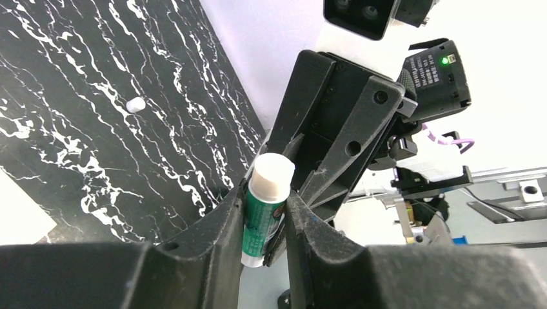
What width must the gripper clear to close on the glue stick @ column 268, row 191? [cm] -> That'd be about 1.7 centimetres.
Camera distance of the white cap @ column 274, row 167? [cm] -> Roughly 11.8 centimetres from the viewpoint.
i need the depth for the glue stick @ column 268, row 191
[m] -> Maybe 0.118 metres.
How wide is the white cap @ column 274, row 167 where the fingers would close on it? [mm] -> Maybe 17 millimetres.
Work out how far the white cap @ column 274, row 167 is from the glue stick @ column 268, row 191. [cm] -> My estimate is 1.1 centimetres.
